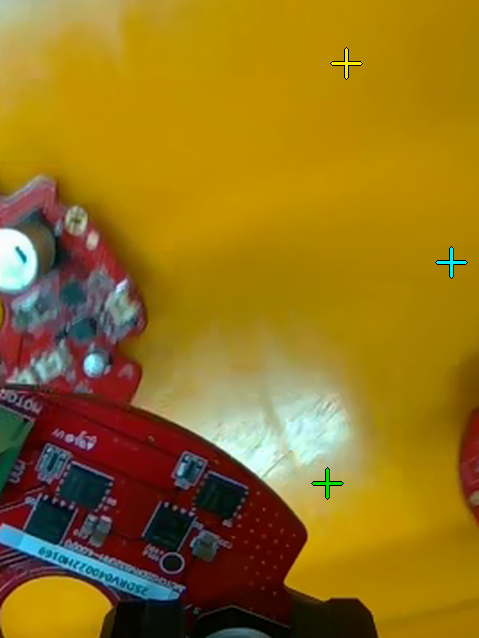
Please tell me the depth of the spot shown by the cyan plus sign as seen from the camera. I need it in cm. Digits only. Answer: 20.7
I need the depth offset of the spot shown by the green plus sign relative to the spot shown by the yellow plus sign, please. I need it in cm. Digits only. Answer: 6.6
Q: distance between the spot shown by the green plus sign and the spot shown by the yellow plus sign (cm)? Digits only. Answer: 14.0
